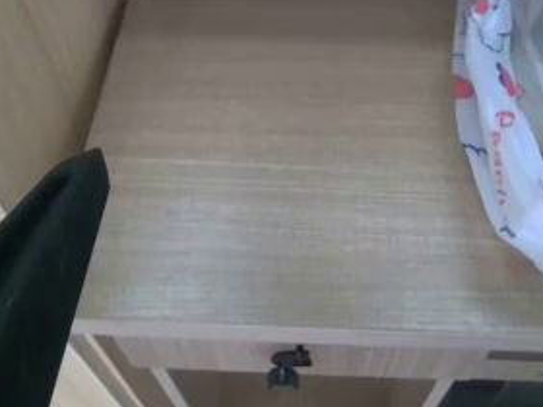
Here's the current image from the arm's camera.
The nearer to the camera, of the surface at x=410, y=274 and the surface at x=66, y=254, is the surface at x=66, y=254.
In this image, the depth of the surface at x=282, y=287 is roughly 430 millimetres.
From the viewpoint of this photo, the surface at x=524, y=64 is 527 millimetres away.
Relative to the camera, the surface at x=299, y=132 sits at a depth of 501 millimetres.
